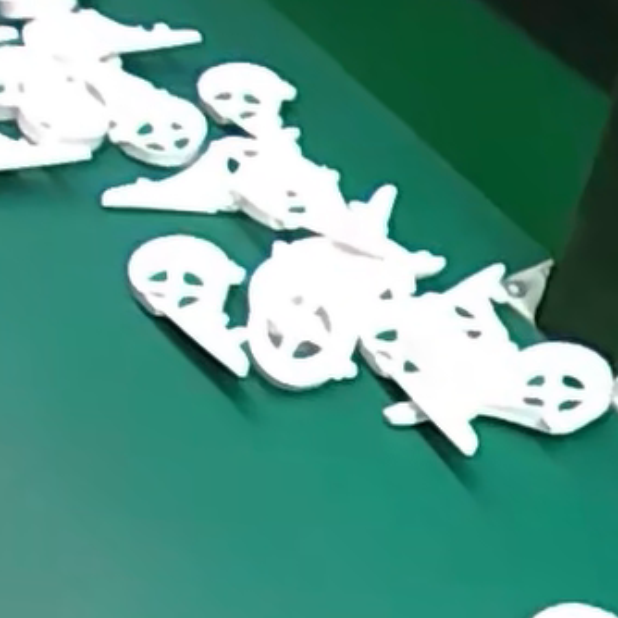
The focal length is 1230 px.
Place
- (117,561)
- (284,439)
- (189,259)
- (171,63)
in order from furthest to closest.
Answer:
(171,63), (189,259), (284,439), (117,561)

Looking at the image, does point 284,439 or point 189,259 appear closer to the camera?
point 284,439

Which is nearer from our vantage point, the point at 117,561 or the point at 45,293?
the point at 117,561

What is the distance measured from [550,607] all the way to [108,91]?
35.0 cm

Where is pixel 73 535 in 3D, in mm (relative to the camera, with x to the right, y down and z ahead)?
(-90, 86, 462)

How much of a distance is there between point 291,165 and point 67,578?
0.789 ft

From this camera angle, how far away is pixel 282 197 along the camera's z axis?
0.589 meters

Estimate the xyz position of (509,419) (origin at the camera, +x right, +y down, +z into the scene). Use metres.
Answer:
(0.084, 0.046, 0.513)

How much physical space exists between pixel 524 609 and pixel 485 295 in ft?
0.550

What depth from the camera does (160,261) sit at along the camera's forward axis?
56.1 cm

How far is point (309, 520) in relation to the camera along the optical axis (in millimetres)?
478

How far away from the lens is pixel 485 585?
460 millimetres

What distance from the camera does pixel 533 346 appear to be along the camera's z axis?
541 mm

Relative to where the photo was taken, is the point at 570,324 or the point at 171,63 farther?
the point at 171,63

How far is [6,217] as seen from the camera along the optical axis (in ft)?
1.890

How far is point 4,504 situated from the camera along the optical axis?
1.534ft

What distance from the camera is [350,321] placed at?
1.753ft

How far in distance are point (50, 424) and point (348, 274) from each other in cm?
15.1

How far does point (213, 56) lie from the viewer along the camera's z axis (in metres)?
0.671

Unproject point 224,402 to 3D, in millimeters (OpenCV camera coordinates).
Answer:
(-35, 39, 510)

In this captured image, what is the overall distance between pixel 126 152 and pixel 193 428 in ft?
0.567

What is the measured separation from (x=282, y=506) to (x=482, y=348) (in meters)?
0.113

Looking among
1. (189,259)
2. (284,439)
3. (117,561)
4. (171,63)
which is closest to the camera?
(117,561)
